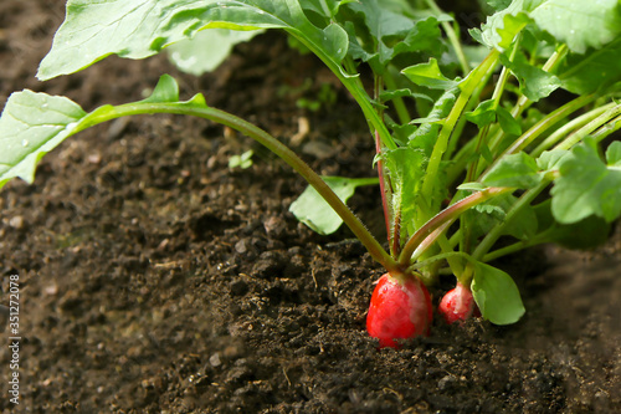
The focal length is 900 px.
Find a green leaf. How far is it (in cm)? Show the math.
Location: (206, 49)
Opposite edges: (172, 61), (261, 30)
Span in the image = sqrt((261 - 172)^2 + (61 - 30)^2) = 94 px
True span: about 4.8 cm
Depth = focal length * true span / span in the image = 900 * 4.8 / 94 = 46.0 cm
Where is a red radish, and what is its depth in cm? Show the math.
Location: (399, 310)
Opposite edges: (381, 347), (414, 276)
Span in the image = sqrt((414 - 381)^2 + (347 - 276)^2) = 78 px
True span: about 2.9 cm
Depth = focal length * true span / span in the image = 900 * 2.9 / 78 = 33.5 cm
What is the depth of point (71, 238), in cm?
40.1
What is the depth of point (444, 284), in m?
0.367
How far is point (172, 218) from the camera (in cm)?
40.2
